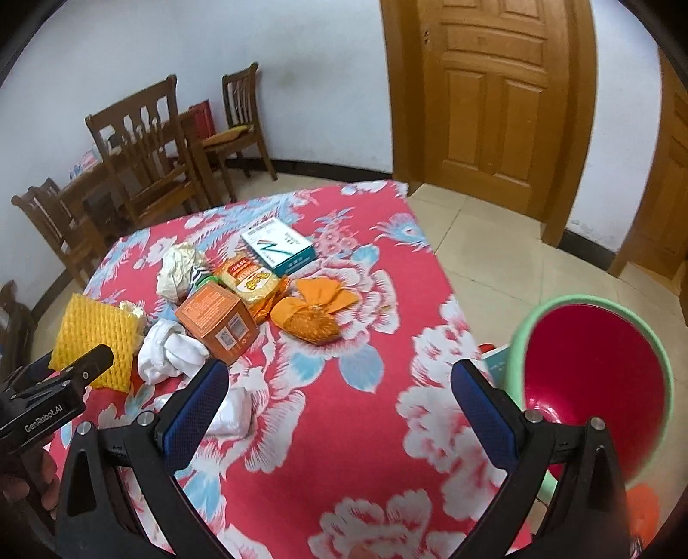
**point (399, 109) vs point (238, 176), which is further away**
point (238, 176)

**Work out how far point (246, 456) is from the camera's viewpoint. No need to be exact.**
roughly 15 cm

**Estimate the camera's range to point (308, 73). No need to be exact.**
roughly 118 cm

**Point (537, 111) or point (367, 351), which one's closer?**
point (367, 351)

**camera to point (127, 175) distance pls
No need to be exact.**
roughly 79 cm

